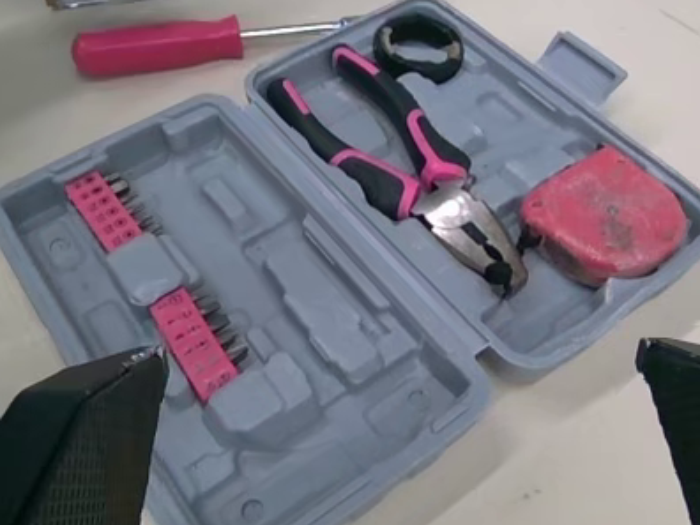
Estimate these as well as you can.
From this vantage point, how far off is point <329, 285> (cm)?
28 cm
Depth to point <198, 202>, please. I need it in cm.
31 cm
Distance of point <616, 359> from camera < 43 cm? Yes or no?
yes
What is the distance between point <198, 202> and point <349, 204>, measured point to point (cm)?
7 cm
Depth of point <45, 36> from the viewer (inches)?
16 in
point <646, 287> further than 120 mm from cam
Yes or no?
yes
